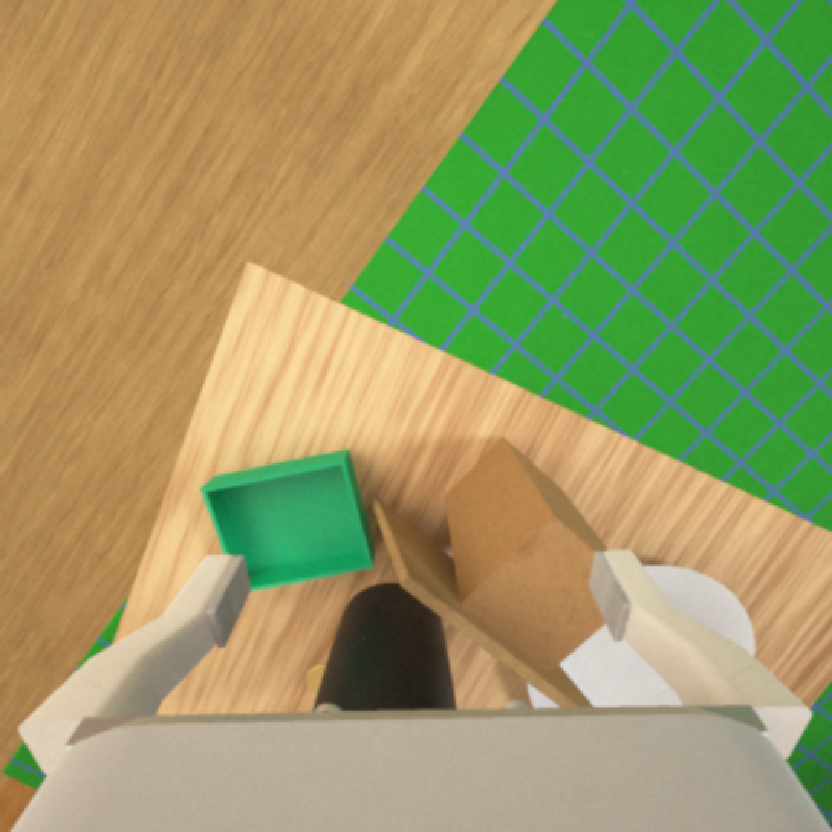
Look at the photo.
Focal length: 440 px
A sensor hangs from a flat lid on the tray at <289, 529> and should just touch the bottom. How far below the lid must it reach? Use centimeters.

1.5 cm

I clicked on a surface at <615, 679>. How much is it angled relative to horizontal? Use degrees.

0°

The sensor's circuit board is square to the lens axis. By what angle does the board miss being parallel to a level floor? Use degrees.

15°

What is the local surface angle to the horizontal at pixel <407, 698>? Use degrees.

88°

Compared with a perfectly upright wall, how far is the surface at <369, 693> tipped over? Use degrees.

2°

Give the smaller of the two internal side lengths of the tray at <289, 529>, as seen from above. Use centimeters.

6.0 cm

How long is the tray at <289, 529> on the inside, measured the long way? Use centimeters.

7.2 cm

